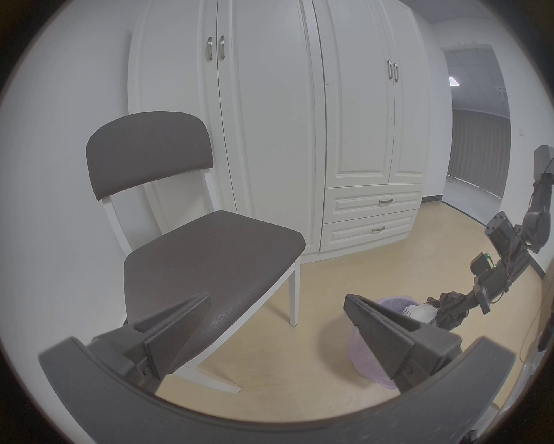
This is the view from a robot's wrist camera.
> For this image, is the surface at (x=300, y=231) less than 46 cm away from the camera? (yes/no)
no
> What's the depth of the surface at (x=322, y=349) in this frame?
around 44 cm
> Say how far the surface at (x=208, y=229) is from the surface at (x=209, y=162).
around 24 cm
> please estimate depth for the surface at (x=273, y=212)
around 67 cm
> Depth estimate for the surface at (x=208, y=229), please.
around 40 cm
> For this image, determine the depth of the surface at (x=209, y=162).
around 48 cm
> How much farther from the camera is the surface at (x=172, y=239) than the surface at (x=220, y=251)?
around 6 cm
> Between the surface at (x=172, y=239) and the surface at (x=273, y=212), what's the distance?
around 42 cm
